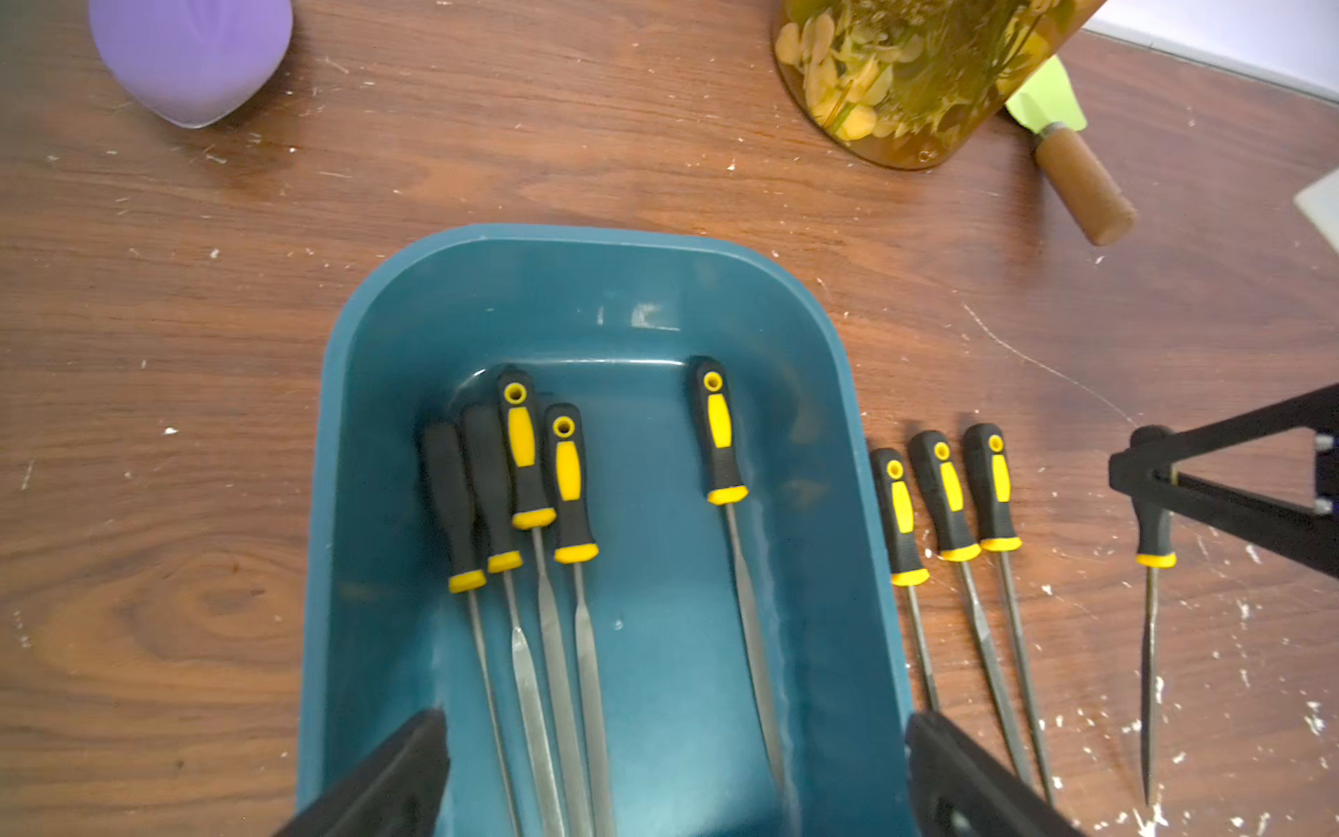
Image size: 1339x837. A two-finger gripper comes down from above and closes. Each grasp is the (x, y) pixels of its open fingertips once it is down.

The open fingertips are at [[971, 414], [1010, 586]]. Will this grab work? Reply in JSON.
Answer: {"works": true}

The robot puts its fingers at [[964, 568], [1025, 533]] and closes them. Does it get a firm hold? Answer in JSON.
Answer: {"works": false, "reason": "blocked"}

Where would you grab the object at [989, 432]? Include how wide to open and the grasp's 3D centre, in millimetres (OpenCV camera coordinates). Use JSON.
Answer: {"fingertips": [[975, 416], [997, 585]], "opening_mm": 85, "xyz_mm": [169, 21, 251]}

